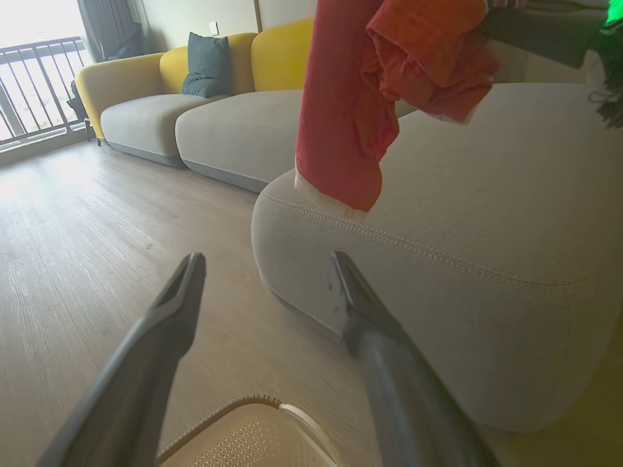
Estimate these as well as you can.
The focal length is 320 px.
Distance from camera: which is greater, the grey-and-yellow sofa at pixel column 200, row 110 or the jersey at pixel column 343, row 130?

the grey-and-yellow sofa

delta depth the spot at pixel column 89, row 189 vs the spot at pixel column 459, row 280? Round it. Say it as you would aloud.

one hundred thirty-one centimetres

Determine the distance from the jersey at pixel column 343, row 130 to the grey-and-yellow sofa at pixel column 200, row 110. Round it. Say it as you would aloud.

one hundred forty-five centimetres

